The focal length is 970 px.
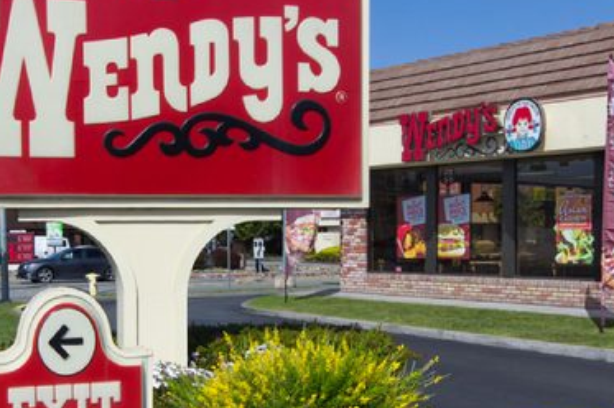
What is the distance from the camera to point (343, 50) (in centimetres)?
852

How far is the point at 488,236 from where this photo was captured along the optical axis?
79.1 feet

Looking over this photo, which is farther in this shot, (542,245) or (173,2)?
(542,245)

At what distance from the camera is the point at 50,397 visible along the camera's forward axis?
4649 mm

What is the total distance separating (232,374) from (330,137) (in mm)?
3443

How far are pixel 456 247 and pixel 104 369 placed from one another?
20813 mm

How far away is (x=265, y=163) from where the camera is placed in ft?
27.3

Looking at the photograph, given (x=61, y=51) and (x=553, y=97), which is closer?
(x=61, y=51)

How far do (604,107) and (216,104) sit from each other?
45.7 feet

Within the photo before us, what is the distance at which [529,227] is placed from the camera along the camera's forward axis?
22.9m

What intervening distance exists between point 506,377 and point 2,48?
27.3ft

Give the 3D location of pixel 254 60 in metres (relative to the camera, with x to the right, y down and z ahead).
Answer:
(-0.44, -1.22, 8.23)

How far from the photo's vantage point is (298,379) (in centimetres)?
526

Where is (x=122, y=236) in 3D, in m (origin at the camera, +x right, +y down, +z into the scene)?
(-1.49, 0.26, 7.99)

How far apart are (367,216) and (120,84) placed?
20.5 meters

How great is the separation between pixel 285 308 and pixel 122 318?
17.1 meters

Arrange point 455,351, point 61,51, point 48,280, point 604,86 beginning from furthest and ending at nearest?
point 48,280 → point 604,86 → point 455,351 → point 61,51

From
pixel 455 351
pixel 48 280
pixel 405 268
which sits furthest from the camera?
pixel 48 280

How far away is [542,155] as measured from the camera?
22.2 m

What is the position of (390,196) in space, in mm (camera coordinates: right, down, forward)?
(2357, -208, 27174)

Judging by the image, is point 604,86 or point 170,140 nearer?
point 170,140

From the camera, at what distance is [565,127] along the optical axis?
20910 millimetres

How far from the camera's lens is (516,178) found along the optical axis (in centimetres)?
2304
